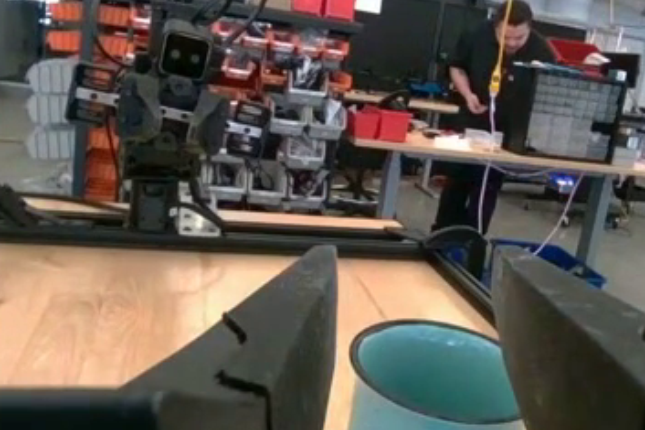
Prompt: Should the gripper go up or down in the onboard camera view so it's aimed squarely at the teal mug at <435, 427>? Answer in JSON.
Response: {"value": "down"}

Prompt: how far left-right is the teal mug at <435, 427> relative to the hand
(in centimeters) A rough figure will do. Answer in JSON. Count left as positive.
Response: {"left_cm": -3}

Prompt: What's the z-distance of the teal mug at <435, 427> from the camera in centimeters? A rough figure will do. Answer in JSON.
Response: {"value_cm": 29}

